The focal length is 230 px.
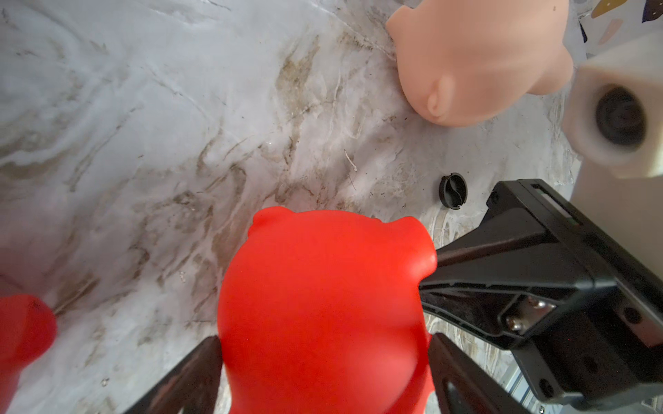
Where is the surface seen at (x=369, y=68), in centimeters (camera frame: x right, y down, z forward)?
(3.7, -12.0, 20.3)

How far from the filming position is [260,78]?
165mm

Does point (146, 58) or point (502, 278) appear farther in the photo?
point (146, 58)

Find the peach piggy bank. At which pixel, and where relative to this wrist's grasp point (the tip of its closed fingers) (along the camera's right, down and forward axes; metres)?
(476, 61), offset (0.094, -0.141, 0.052)

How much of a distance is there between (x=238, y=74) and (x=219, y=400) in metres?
0.20

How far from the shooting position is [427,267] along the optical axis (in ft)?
0.34

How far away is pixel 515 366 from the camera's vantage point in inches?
11.58

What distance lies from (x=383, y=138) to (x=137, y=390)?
0.784ft

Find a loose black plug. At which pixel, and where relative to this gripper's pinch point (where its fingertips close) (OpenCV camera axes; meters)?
[453, 189], offset (0.128, -0.075, 0.143)

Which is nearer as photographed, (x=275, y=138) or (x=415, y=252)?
(x=415, y=252)

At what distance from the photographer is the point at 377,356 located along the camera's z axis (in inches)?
3.30

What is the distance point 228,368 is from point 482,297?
0.13 m

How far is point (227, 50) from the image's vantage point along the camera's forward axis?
156mm

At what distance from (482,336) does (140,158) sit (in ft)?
0.72

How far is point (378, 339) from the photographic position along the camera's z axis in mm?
85

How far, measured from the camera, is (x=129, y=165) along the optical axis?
13.4 centimetres

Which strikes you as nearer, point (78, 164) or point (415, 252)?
point (415, 252)

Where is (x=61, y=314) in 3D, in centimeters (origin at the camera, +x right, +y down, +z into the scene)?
(-13.9, 4.9, 12.2)

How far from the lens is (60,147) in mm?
122
